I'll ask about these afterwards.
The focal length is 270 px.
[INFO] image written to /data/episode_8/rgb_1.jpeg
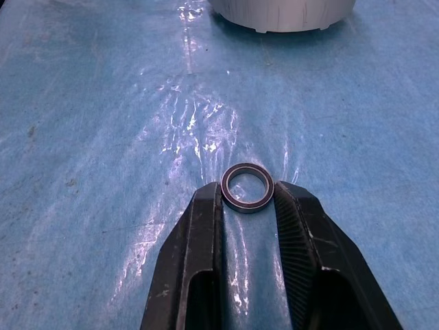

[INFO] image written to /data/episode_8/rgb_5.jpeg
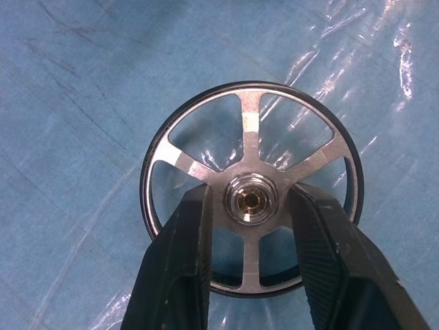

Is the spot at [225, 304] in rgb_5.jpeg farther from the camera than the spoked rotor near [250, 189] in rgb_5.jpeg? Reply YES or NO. YES
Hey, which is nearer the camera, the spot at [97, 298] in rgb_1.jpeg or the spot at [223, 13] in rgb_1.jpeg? spot at [97, 298] in rgb_1.jpeg
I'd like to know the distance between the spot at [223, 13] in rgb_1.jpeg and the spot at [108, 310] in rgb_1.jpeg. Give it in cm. 16.5
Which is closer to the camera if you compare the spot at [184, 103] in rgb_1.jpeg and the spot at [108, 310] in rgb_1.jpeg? spot at [108, 310] in rgb_1.jpeg
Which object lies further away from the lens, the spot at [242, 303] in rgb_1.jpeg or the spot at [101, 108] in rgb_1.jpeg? spot at [101, 108] in rgb_1.jpeg
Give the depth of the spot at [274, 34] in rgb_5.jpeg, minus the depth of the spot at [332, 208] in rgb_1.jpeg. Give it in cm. 3.5
